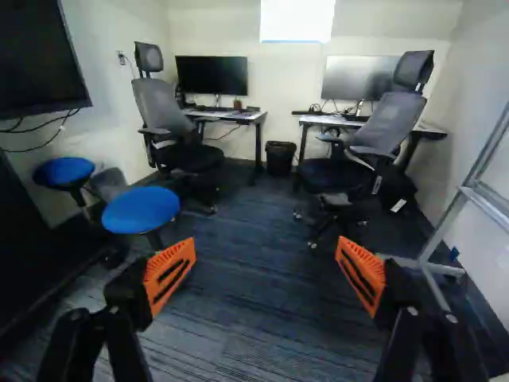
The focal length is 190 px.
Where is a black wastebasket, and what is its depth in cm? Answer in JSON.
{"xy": [280, 159], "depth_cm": 230.3}
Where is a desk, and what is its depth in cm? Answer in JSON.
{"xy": [227, 115], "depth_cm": 197.4}
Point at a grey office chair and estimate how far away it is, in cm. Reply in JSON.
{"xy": [162, 108], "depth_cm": 151.5}
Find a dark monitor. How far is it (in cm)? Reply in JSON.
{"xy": [212, 76], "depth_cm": 207.2}
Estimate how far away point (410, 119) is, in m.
1.031
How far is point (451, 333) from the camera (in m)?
0.089
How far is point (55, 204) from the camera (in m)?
1.332
